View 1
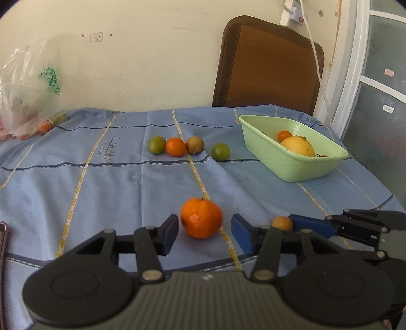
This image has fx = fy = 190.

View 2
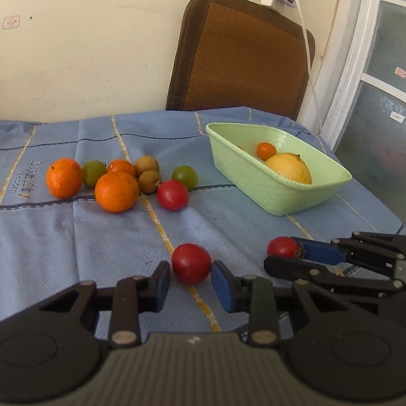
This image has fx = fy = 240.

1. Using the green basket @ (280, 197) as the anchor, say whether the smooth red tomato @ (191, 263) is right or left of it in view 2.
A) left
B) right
A
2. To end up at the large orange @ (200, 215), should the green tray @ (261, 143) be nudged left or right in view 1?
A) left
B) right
A
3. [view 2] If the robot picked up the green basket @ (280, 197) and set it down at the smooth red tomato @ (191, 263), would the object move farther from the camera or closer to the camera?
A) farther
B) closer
B
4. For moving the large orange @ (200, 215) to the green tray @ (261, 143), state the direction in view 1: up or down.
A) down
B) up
B
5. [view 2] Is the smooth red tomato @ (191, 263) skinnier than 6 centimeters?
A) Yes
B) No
A
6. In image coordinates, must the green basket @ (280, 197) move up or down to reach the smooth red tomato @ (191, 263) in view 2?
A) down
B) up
A
